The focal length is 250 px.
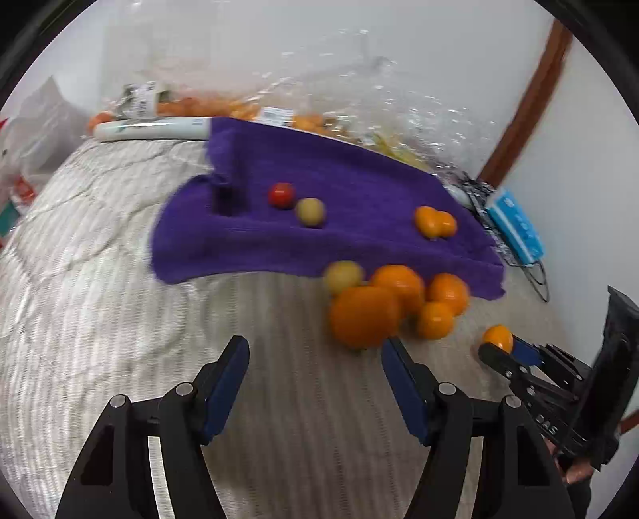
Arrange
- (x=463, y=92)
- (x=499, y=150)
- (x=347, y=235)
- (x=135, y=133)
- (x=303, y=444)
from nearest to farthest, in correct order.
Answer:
(x=303, y=444) < (x=347, y=235) < (x=135, y=133) < (x=463, y=92) < (x=499, y=150)

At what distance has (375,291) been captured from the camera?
14.4 cm

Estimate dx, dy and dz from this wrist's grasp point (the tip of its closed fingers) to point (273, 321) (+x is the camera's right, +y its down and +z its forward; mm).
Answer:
(-26, -7, 22)

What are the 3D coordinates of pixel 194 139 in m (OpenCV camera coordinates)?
(-0.166, -0.189, 0.268)

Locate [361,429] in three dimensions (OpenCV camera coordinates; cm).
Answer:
(2.7, 9.0, 12.3)

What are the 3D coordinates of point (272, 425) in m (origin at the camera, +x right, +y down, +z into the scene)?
(-0.023, 0.079, 0.112)

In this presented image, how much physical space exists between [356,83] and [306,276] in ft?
1.244

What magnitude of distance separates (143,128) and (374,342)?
370mm

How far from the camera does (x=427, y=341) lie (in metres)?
0.182

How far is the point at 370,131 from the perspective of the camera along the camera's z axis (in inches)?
13.67

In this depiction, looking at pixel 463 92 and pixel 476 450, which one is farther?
pixel 463 92

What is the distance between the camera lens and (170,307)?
0.134 metres

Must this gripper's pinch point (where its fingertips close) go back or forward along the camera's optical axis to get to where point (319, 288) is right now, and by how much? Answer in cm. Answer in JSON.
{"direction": "forward", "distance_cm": 5.0}

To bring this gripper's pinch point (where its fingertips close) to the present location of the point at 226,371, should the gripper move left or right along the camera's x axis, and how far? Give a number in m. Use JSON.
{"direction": "left", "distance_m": 0.034}

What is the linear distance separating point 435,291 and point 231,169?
0.668 feet

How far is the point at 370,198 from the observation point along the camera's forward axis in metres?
0.285

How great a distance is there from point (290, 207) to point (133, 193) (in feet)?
0.523

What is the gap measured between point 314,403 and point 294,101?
0.416 m

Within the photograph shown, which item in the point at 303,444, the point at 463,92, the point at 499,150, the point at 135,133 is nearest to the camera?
the point at 303,444

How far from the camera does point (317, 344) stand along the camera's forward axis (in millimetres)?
152

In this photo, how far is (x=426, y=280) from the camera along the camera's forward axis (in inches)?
7.98

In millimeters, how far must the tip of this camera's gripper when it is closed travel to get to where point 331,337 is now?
30

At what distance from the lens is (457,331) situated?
200mm

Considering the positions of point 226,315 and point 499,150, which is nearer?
point 226,315

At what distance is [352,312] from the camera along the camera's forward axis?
13.6 centimetres

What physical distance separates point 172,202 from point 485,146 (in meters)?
0.782
